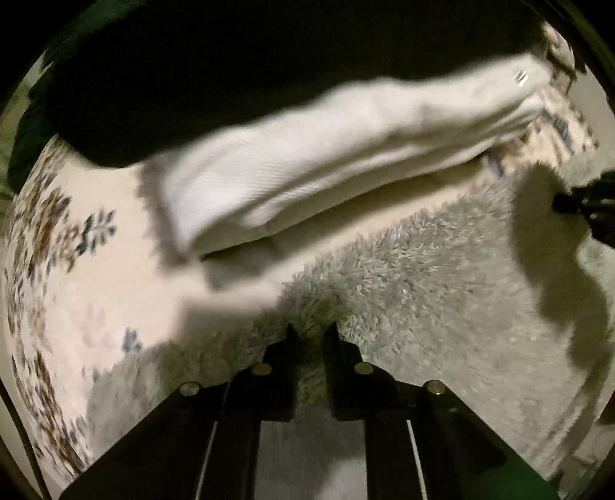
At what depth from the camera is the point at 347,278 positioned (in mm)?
120

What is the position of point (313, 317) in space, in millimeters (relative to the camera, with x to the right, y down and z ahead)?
(3, 28, 116)

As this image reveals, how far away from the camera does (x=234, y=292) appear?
0.13 meters

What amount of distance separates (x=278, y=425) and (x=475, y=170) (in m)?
0.18

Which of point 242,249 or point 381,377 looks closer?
point 381,377

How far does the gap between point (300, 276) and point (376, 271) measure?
40 millimetres

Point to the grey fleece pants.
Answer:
[404, 277]

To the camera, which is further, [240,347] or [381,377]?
[240,347]

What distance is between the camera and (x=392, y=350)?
10.3cm

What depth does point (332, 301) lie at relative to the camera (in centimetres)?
11.7

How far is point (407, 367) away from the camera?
0.10 metres

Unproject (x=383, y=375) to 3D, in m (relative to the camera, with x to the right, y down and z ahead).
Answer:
(0.027, 0.042, 0.077)

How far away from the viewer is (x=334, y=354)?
92 mm

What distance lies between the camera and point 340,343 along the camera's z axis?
0.326 feet

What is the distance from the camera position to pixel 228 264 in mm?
132

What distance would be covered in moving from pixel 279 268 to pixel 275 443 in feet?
0.32

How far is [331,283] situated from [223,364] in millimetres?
72
